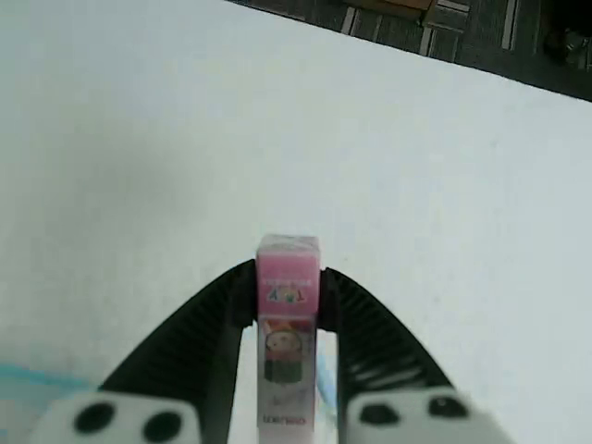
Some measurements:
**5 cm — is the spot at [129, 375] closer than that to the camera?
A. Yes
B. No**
B

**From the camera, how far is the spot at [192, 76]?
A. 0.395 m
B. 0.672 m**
A

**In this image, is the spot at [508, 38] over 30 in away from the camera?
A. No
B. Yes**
B

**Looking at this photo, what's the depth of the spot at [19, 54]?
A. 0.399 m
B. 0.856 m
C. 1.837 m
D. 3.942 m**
A

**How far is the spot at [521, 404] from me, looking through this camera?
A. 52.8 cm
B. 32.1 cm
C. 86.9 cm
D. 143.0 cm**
B

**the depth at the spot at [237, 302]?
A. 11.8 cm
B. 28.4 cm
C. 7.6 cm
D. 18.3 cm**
A

